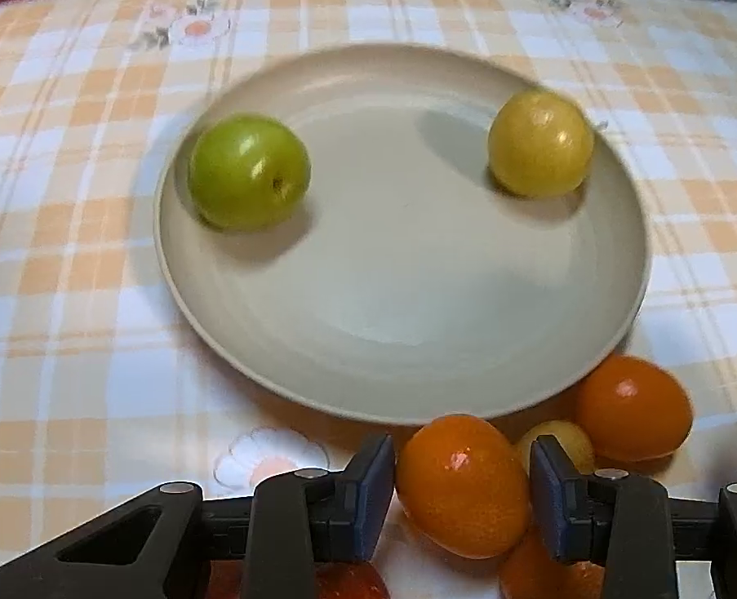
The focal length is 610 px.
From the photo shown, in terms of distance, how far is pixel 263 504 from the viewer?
0.096 meters

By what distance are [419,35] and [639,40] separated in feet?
0.512

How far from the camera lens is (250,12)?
347mm

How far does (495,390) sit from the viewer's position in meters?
0.202

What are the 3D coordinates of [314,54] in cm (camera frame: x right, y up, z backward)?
(-2.8, 11.7, -27.6)

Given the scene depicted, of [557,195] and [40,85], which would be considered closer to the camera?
[557,195]

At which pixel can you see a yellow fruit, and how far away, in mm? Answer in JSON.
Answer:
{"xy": [539, 143], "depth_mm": 236}

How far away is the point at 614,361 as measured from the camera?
0.191m

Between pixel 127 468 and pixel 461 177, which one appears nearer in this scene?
pixel 127 468

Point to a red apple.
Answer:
(353, 592)

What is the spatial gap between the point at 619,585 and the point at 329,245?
0.634 ft

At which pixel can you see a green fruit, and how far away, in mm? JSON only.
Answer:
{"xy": [249, 171], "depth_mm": 215}

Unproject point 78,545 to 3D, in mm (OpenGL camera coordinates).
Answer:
(-43, -35, -77)

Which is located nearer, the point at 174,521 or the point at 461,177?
the point at 174,521

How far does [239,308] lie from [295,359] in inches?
1.17

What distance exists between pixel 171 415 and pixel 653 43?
0.375 meters

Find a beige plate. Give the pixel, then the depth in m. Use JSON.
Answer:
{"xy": [406, 339], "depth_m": 0.222}

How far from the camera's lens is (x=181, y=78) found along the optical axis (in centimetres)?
30.6

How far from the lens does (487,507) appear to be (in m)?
0.142

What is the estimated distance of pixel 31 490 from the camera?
0.185 metres

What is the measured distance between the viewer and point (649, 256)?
21.7 cm

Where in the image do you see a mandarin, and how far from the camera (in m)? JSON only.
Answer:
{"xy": [468, 485], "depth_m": 0.142}
